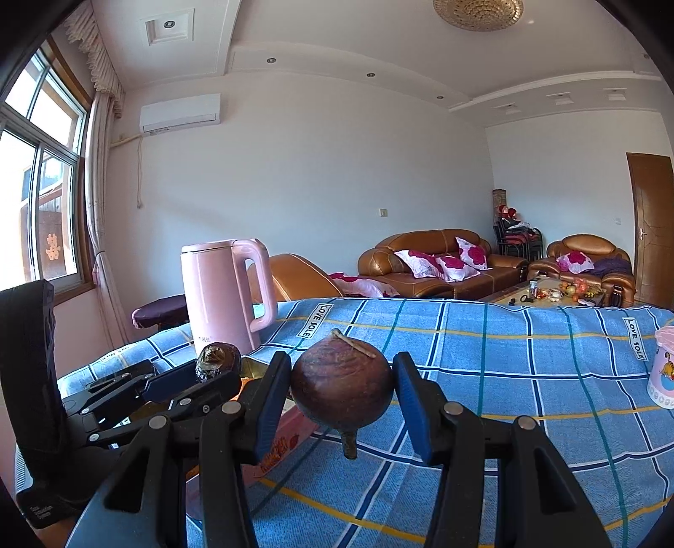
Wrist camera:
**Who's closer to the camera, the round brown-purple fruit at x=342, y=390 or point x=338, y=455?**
The round brown-purple fruit at x=342, y=390 is in front.

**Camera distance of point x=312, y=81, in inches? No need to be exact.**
Close to 86 inches.

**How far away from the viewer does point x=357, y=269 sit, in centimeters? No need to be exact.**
Depth: 276 centimeters.

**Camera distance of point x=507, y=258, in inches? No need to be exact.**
I'd estimate 113 inches.

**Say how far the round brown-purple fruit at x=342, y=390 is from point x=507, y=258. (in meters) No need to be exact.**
Roughly 3.58 meters.

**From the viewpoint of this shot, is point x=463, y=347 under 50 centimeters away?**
yes

